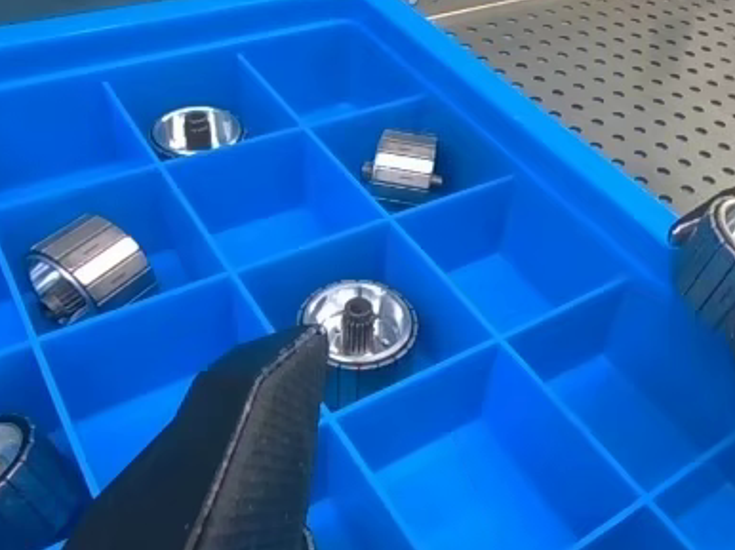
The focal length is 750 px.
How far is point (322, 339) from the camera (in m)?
0.104
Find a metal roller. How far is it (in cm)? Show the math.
Position in the image: (90, 269)
Edge pixels: (35, 289), (137, 246)
Apparent span = √((137 − 35)² + (289 − 246)²) = 111 px
Actual span ≈ 3.1 cm
Depth = focal length × actual span / apparent span = 750 × 3.1 / 111 = 20.9 cm
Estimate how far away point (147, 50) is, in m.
0.260
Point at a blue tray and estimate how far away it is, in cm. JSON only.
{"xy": [541, 522], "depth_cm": 20.2}
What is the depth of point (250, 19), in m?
0.279
